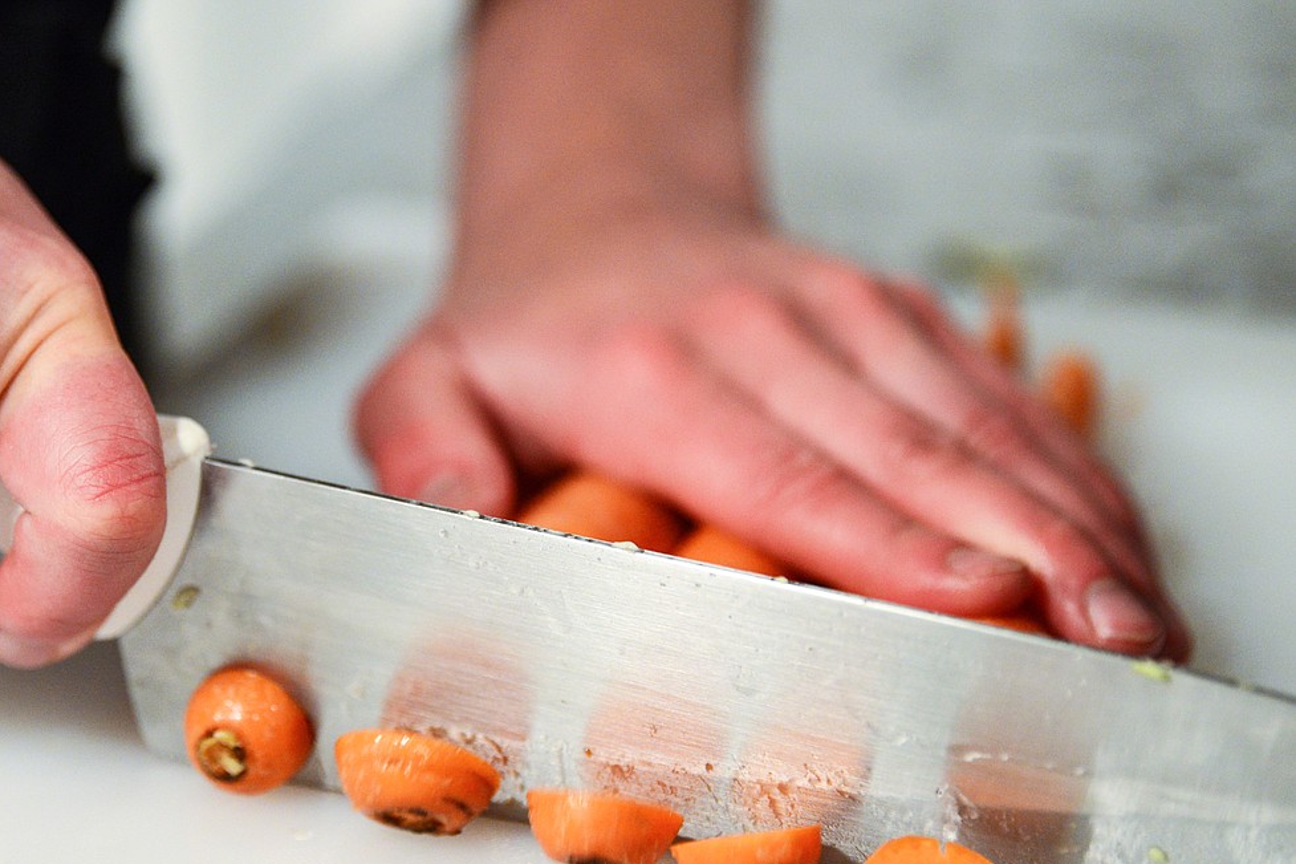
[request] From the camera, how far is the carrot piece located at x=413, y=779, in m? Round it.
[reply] 0.32
